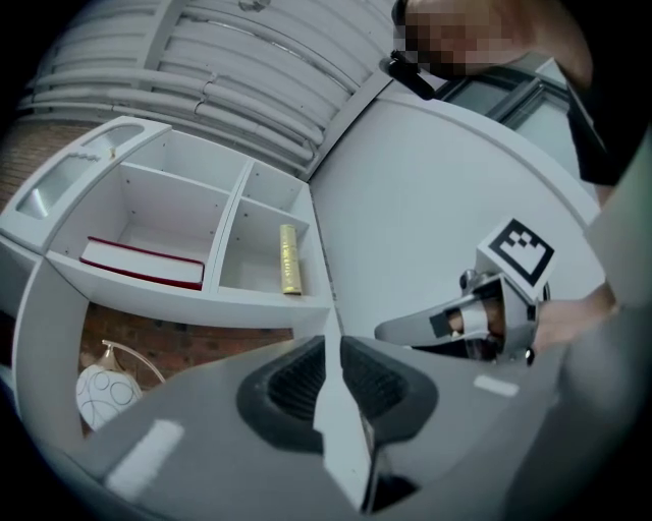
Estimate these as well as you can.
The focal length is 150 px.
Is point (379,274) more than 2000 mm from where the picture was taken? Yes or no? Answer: no
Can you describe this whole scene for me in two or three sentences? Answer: A fisheye view looks past a gripper with dark ribbed fingertips toward a white shelving unit with open compartments, which hold a red-and-white book-like item and a slim gold one. On the right, a person whose face is pixelated is by a second gripper-like device with a black-and-white square marker on it. A rounded white item with a loop pattern is at the lower left, and white pipes run along a ribbed white surface at the top.
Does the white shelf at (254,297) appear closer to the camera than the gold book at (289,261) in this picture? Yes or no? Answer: yes
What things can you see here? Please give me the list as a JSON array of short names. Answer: ["white shelving unit", "red-and-white book-like item", "slim gold item", "rounded white item with loop pattern", "gripper with dark ribbed fingertips", "second gripper-like device", "black-and-white square marker", "person with pixelated face", "white pipes", "window"]
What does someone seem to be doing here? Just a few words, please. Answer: Possibly arranging items on a shelf with grippers
